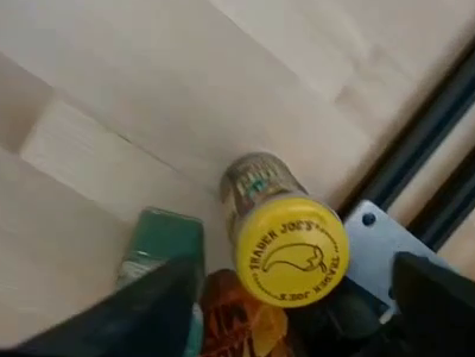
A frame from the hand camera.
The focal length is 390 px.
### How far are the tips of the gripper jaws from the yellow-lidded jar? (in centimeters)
4.5

